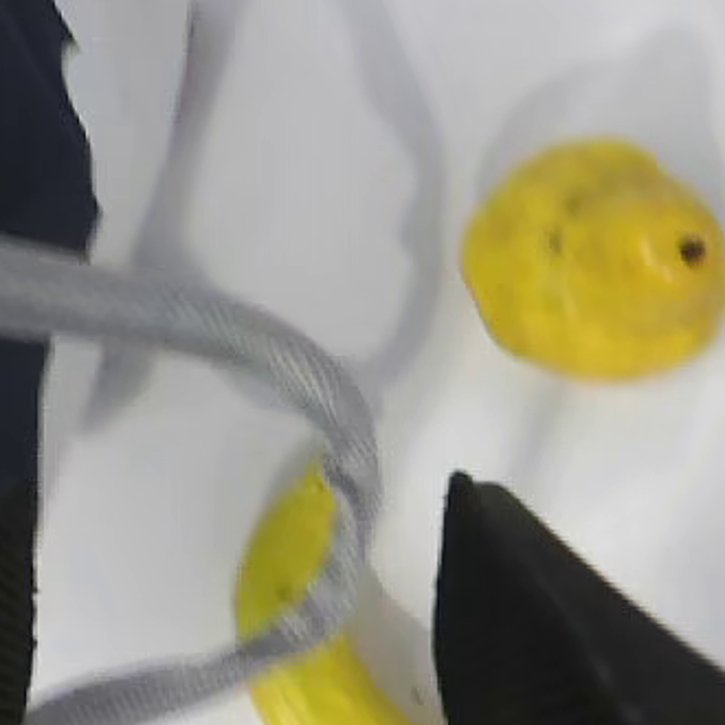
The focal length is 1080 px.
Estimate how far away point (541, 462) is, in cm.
34.4
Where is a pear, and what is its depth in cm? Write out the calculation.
Location: (596, 264)
Endpoints: (539, 152), (657, 375)
Span in pixels = sqrt((657 - 539)^2 + (375 - 152)^2) = 252 px
True span: about 7.0 cm
Depth = focal length * true span / span in pixels = 1080 * 7.0 / 252 = 30.0 cm
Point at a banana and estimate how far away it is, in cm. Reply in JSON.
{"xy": [346, 723], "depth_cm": 31.0}
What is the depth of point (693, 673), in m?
0.081
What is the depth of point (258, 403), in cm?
36.8
